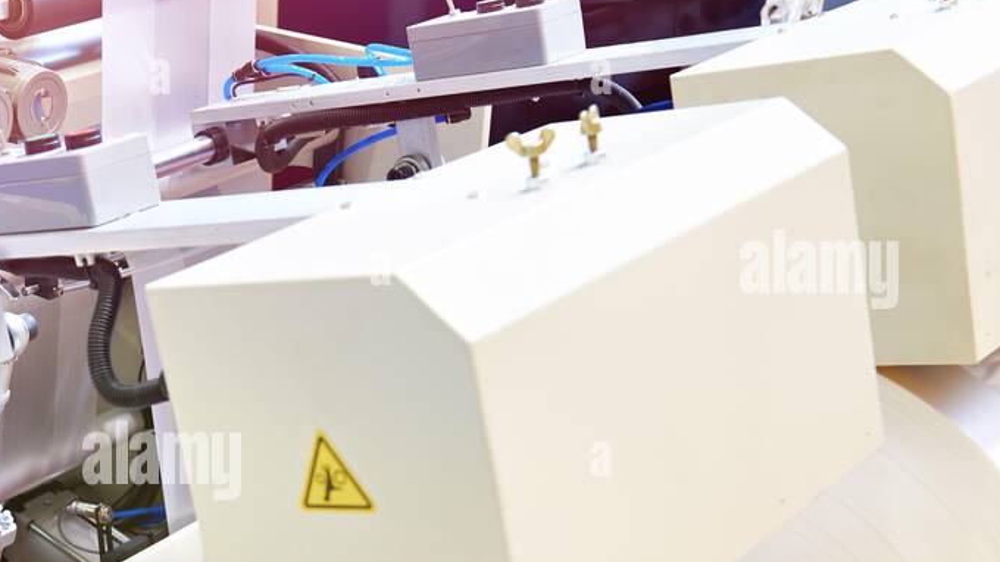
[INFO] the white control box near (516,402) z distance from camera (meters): 1.6
